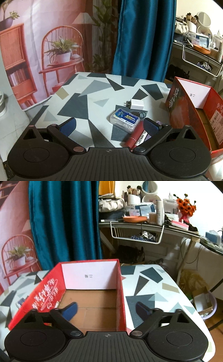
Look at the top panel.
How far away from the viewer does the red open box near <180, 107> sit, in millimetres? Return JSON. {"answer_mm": 257}
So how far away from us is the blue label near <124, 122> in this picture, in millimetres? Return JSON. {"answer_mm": 277}
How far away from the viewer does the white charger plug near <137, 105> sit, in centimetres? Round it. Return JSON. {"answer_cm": 35}
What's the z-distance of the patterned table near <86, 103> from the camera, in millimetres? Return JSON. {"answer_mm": 374}
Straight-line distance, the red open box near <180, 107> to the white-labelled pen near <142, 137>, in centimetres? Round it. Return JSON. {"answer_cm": 14}
